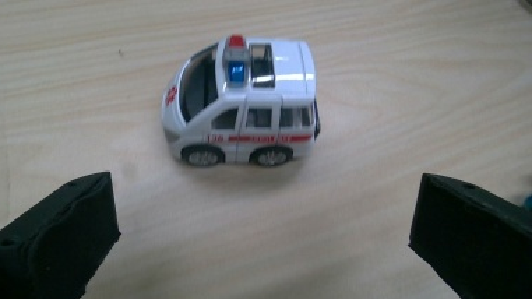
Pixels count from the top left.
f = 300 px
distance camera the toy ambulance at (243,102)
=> around 10.2 cm
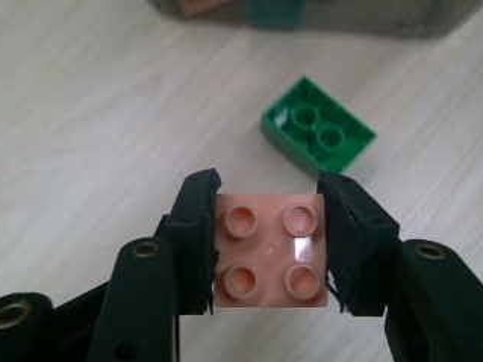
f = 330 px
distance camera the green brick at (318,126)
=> around 17.3 cm
